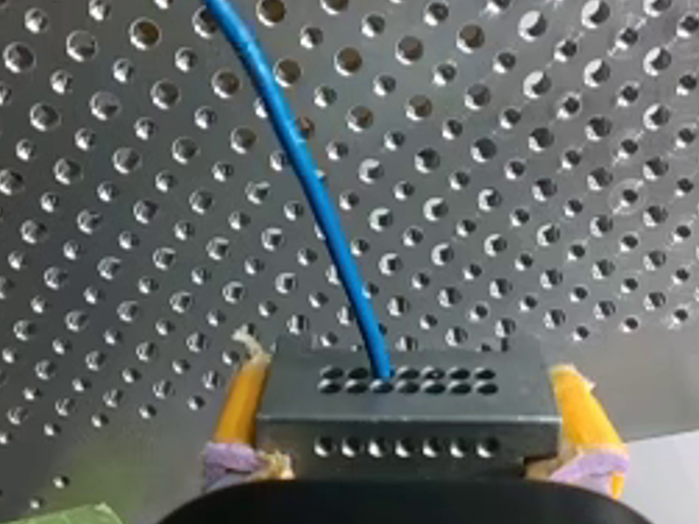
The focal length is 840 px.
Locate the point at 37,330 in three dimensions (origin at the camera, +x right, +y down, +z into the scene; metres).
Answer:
(-0.118, 0.026, 0.327)

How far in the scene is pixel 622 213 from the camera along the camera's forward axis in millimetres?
306

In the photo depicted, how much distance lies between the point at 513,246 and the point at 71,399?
189 mm

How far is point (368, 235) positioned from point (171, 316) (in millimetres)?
83

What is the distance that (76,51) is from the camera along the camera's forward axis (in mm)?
270

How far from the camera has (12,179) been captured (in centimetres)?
29.5

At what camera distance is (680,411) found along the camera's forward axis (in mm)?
363

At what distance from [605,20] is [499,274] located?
101 mm

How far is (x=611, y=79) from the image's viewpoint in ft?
0.909

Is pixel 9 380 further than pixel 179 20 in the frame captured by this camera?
Yes

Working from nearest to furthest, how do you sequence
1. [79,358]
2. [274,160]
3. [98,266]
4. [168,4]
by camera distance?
[168,4], [274,160], [98,266], [79,358]

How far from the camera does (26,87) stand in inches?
10.80

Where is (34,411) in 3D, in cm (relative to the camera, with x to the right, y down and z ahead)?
(-12.7, 6.0, 34.9)

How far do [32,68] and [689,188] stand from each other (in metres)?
0.229

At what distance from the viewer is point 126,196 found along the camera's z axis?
297 millimetres

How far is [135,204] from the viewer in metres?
0.299

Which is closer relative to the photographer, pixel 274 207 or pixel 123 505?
pixel 274 207
